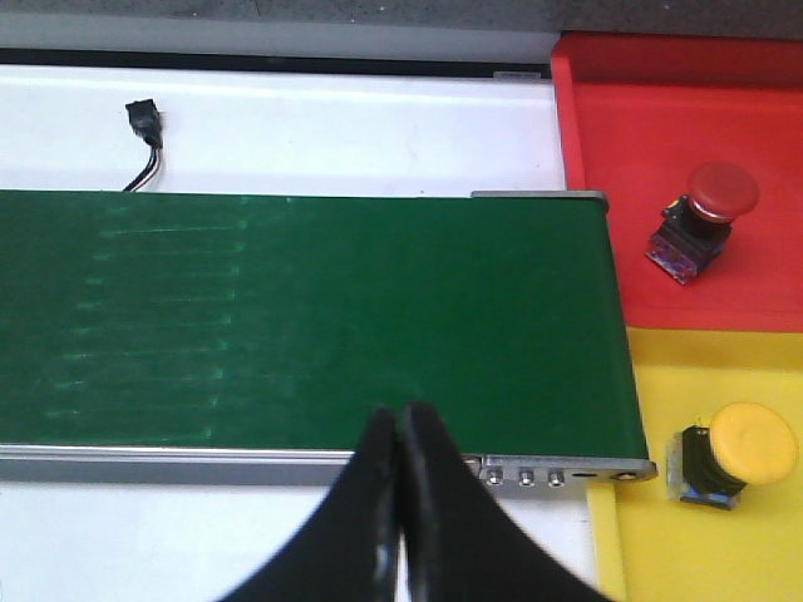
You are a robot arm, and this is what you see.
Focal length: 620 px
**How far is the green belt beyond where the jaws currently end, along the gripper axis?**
The green belt: 19.5 cm.

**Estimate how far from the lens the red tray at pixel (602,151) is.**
46.3 cm from the camera.

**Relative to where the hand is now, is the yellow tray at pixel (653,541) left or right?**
Confirmed: right.

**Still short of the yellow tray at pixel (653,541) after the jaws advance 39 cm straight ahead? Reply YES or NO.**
NO

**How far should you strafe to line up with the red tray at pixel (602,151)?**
About 14.8 cm to the right.

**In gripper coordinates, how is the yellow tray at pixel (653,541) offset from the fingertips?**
Move 13.1 cm to the right, 17.0 cm down and 16.4 cm forward.

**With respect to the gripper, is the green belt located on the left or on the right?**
Confirmed: left.

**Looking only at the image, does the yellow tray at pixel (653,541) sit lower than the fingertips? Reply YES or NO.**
YES.

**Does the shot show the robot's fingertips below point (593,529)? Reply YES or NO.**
NO.

